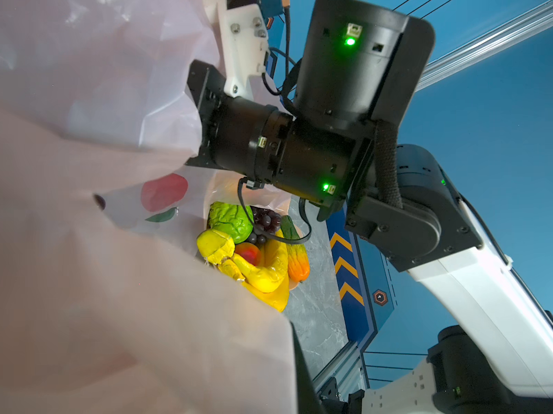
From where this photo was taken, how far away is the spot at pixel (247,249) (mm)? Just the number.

345

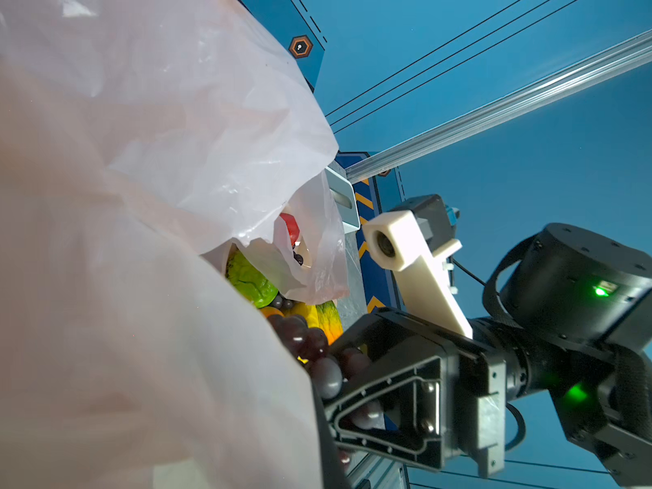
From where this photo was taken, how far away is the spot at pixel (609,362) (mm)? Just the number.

194

